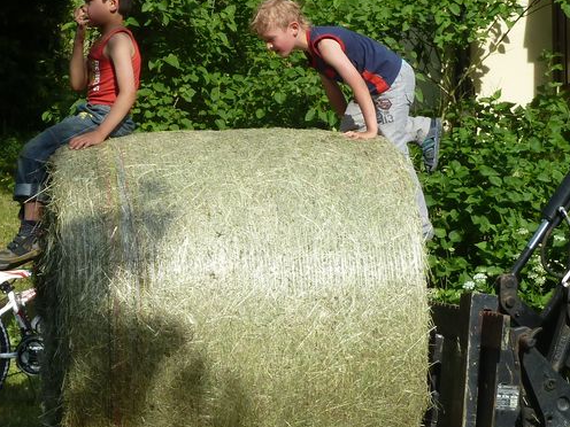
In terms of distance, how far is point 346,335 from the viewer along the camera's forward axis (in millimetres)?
5330

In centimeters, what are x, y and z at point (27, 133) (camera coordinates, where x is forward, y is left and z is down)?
(1806, 316, -98)

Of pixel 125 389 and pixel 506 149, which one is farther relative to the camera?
pixel 506 149

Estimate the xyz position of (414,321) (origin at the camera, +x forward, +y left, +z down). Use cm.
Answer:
(540, -47, 39)

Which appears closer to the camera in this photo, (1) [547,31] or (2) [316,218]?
(2) [316,218]

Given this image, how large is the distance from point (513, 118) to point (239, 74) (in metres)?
1.92

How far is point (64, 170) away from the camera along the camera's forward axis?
561cm

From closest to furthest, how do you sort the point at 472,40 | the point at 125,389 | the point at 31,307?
the point at 125,389
the point at 31,307
the point at 472,40

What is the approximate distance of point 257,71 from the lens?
1022 cm

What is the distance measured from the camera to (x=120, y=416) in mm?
5309

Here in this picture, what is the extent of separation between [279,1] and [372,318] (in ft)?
6.22

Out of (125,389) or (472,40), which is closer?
(125,389)

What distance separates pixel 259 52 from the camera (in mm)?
10289

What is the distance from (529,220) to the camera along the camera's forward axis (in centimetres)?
869

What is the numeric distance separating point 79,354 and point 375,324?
3.49ft

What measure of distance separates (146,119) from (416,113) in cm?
207

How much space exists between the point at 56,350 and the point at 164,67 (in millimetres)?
5042

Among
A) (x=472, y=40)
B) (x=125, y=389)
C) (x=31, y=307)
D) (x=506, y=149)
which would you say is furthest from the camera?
(x=472, y=40)

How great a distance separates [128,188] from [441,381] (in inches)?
56.6

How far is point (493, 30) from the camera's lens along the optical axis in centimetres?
1131

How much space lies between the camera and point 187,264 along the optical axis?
5270 millimetres

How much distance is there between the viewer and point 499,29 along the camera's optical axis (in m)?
11.0

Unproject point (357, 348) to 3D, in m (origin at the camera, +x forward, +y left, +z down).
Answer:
(5.34, -0.26, 0.48)
